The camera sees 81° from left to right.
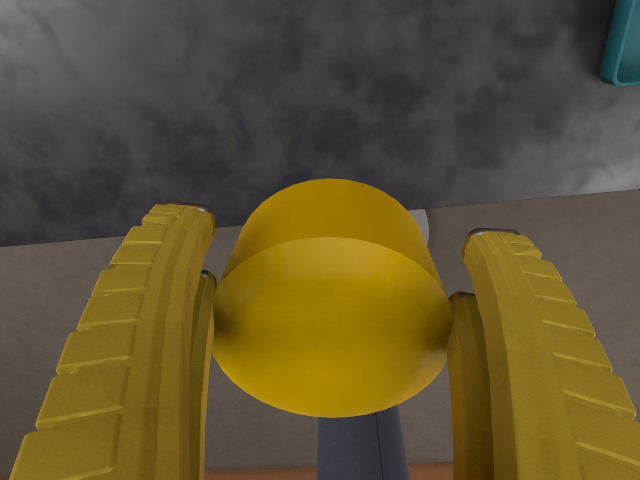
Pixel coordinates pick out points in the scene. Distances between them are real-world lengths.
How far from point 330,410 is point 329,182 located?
0.316 ft

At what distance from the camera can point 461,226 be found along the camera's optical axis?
1251 mm

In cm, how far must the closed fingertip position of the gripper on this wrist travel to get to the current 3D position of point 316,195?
3.0

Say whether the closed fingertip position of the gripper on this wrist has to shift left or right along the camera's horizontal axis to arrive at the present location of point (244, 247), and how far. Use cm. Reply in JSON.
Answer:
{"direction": "left", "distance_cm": 3.4}

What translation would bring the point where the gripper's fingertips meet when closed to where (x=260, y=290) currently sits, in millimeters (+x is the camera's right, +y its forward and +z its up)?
(-26, -20, -6)

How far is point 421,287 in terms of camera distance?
127 mm

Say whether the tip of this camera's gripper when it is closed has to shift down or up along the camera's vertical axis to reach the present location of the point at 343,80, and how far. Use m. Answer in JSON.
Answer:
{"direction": "up", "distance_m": 0.155}

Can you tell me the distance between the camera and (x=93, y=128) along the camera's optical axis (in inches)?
14.36

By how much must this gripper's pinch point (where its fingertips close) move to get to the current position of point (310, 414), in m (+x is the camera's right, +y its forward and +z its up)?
(-0.010, 0.015, -0.065)

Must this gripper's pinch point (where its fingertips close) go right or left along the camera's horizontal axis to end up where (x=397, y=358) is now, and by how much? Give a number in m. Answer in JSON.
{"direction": "right", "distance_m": 0.023}

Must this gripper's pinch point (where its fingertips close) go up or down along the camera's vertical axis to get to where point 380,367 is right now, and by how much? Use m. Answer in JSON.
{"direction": "down", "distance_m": 0.037}

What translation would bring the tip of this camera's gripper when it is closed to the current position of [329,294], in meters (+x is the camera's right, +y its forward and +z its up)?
(-0.003, -0.022, -0.007)

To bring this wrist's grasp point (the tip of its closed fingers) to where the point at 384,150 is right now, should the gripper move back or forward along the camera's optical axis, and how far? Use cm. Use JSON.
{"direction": "forward", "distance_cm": 22.2}

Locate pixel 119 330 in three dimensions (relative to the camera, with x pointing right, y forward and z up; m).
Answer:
(-0.042, 0.079, -0.019)

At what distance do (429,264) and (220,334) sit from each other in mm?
82

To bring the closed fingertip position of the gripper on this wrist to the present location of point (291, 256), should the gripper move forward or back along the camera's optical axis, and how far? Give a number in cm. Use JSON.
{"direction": "back", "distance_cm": 2.4}

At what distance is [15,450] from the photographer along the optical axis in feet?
6.60

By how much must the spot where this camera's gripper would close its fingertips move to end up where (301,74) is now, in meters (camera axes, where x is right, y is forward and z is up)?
(-0.023, 0.189, 0.160)

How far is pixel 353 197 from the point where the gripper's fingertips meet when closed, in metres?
0.03

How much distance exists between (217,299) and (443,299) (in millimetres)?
81
